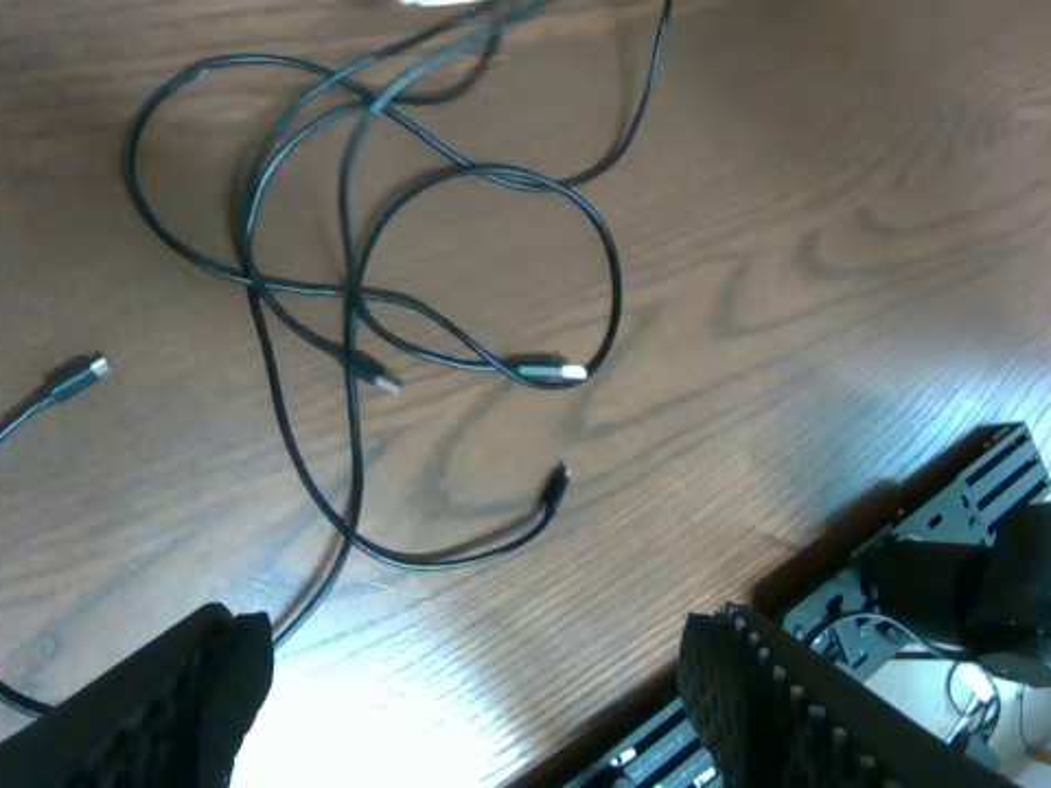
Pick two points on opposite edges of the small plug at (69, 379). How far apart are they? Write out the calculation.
Physical size ≈ 3.1 cm
Opposite edges: (44, 395), (104, 359)
Size in pixels = √((104 − 44)² + (395 − 359)²) = 70 px
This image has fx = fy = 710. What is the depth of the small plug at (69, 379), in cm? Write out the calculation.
Depth = focal length × physical size ÷ size in pixels = 710 × 3.1 ÷ 70 = 31.4 cm
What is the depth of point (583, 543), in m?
0.419
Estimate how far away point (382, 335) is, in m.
0.389
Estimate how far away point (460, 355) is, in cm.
40.5
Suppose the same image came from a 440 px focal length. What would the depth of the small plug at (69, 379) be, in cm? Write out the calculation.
Depth = focal length × physical size ÷ size in pixels = 440 × 3.1 ÷ 70 = 19.5 cm
